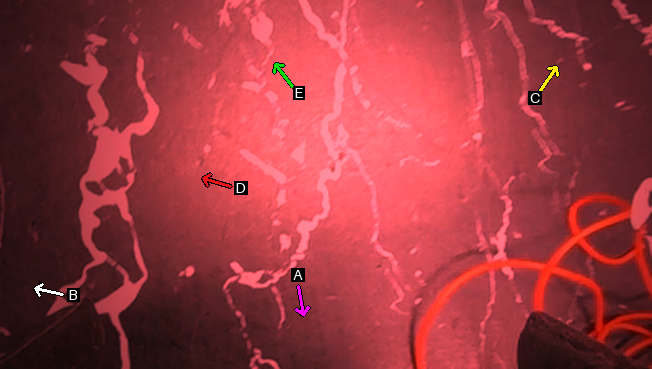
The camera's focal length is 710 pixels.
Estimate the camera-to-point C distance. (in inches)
Close to 9.8 inches.

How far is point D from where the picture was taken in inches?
Maybe 8.9 inches.

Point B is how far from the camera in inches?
Close to 8.5 inches.

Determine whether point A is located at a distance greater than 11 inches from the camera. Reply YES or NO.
NO.

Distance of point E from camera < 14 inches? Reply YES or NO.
YES.

